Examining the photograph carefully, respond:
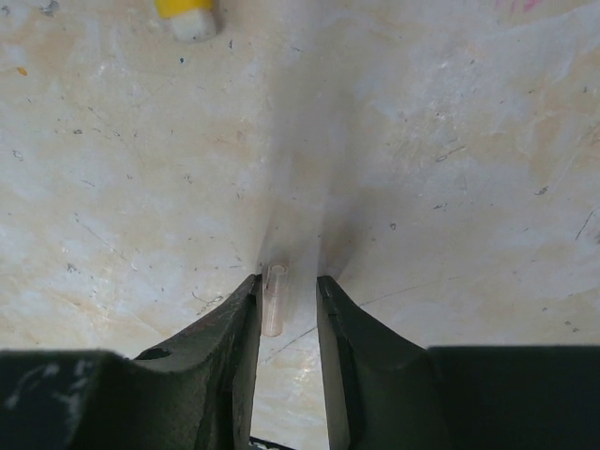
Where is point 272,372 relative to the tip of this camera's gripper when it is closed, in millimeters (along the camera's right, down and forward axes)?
(-10, 52, 33)

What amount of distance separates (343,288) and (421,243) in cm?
3.6

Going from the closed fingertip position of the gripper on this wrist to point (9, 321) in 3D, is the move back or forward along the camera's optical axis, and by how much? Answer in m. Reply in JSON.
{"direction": "forward", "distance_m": 0.035}

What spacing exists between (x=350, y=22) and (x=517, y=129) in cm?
6.2

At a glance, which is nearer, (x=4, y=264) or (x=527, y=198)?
(x=527, y=198)

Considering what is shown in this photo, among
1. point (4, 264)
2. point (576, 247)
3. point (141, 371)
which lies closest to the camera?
point (141, 371)

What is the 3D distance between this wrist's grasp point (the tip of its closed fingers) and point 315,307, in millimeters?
20

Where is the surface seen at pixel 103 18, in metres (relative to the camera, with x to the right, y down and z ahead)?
(-0.060, -0.064, 0.110)

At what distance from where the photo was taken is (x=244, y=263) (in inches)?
5.94

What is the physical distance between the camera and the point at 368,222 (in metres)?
0.136

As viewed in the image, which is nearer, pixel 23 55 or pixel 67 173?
pixel 23 55

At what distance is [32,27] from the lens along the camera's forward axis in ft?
0.372

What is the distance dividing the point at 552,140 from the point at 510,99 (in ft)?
0.066

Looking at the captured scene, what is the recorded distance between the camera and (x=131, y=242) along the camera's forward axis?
0.151m

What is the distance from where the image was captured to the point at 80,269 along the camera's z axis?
162 millimetres

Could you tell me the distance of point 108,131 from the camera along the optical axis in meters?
0.128

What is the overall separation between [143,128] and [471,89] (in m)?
0.107

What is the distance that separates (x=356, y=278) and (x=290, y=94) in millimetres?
75

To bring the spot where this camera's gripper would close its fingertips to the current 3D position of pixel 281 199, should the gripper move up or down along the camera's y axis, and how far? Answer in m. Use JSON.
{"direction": "up", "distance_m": 0.031}

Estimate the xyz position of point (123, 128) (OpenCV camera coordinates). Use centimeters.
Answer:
(-6.1, -3.4, 12.7)

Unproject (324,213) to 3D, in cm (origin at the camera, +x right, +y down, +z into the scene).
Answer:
(0.9, -0.5, 13.6)

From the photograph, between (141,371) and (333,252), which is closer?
(141,371)

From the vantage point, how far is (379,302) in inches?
6.04

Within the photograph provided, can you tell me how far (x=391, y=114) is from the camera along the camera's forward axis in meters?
0.116

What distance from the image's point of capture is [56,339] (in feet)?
0.614

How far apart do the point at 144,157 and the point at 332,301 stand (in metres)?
0.084

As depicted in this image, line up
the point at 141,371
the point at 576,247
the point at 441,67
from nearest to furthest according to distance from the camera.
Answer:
the point at 141,371 < the point at 441,67 < the point at 576,247
